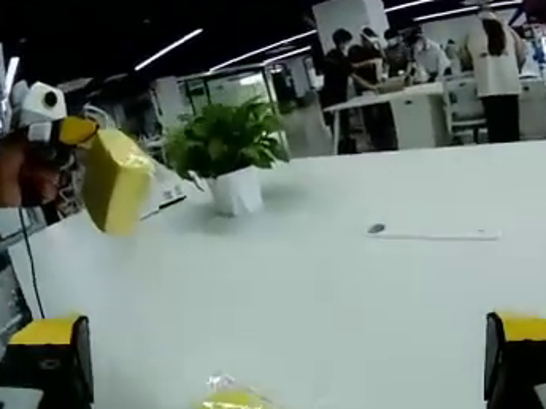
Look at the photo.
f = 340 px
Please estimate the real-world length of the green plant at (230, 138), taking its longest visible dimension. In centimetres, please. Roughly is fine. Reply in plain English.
My estimate is 34 cm.
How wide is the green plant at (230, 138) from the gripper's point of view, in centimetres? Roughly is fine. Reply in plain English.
About 19 cm.
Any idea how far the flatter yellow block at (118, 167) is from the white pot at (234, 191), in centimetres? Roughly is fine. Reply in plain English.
~65 cm
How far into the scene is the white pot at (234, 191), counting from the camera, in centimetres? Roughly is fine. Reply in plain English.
The white pot at (234, 191) sits about 92 cm away.
